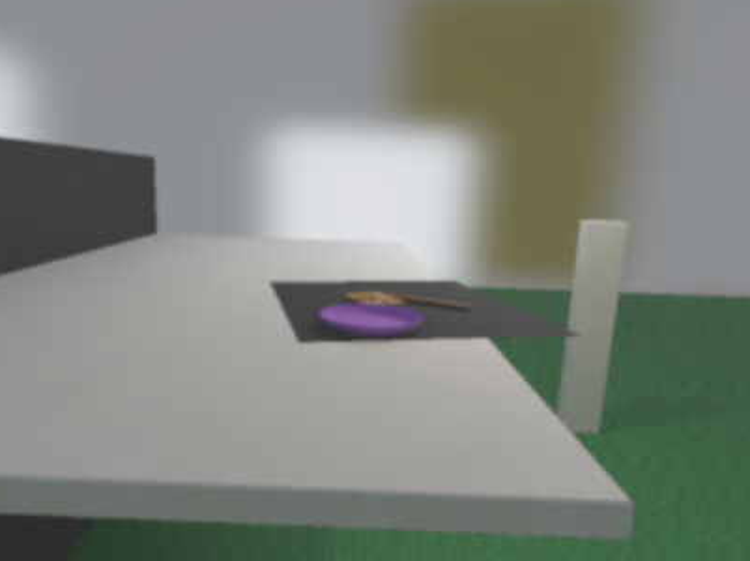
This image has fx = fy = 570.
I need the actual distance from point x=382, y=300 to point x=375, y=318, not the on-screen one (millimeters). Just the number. 110
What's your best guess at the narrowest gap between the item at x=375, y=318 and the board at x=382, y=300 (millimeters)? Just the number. 32
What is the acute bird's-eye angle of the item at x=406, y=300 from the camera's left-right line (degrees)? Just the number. 27
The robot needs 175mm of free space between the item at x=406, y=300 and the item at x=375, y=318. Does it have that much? no
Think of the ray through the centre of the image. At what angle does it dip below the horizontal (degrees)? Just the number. 10
